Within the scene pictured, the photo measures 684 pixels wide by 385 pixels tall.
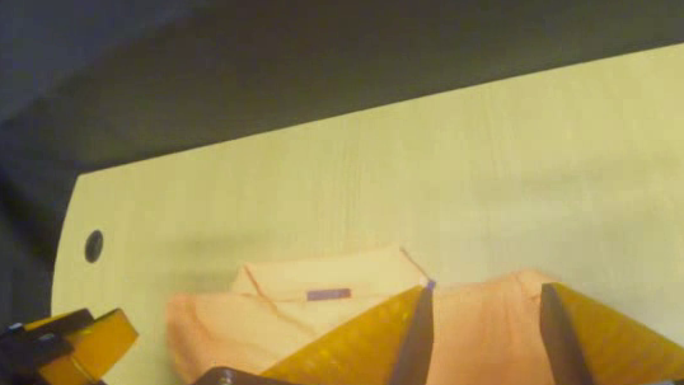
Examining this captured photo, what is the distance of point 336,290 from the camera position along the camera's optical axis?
0.325m

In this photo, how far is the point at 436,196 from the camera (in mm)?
330

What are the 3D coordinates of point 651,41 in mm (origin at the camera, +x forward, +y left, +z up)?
(279, -290, 160)

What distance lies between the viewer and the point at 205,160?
18.82 inches

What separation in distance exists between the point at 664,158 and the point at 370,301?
0.878 feet

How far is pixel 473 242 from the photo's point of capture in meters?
0.297

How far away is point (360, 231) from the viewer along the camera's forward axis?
346 mm

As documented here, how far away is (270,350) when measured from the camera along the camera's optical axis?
319 millimetres

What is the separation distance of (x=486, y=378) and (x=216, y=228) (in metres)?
0.299

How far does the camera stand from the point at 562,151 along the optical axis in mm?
294

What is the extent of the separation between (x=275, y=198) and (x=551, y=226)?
0.841 ft

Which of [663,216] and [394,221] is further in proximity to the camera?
[394,221]

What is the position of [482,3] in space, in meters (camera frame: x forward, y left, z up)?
(0.274, -0.104, 0.169)

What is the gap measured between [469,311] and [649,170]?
187mm

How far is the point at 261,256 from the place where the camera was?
0.379 metres

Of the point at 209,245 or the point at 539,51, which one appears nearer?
the point at 539,51

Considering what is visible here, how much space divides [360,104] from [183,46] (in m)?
0.191

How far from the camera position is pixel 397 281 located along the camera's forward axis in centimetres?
30.6

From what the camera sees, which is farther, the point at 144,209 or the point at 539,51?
the point at 144,209

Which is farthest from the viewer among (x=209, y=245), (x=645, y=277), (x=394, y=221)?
(x=209, y=245)

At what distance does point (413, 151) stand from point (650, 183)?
206mm

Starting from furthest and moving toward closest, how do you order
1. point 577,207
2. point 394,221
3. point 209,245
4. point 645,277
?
1. point 209,245
2. point 394,221
3. point 577,207
4. point 645,277

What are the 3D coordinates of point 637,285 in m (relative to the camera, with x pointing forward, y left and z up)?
(0.220, -0.192, -0.084)
